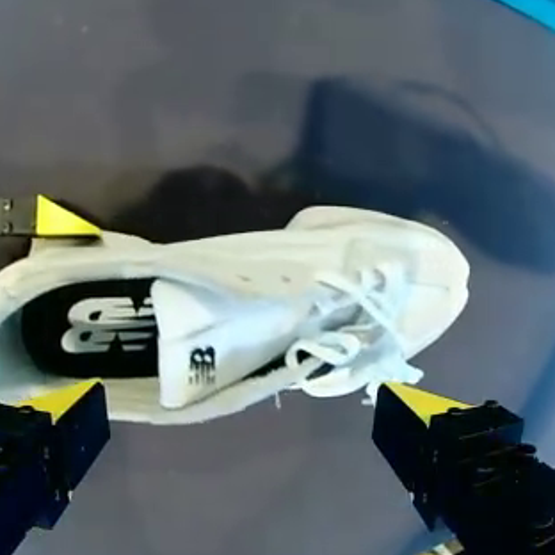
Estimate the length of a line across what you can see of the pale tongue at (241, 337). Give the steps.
Actual size ≈ 5.4 cm
Edges: (159, 344), (295, 333)
Size in the image = √((295 − 159)² + (344 − 333)²) = 136 px
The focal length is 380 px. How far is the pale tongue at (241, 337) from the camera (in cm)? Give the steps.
Distance = focal length × actual size / size in the image = 380 × 5.4 / 136 = 15.1 cm
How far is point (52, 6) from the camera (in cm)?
19.6
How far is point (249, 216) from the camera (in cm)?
23.5
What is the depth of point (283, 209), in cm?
23.9
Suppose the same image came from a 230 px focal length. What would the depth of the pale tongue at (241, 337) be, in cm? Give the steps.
Distance = focal length × actual size / size in the image = 230 × 5.4 / 136 = 9.1 cm
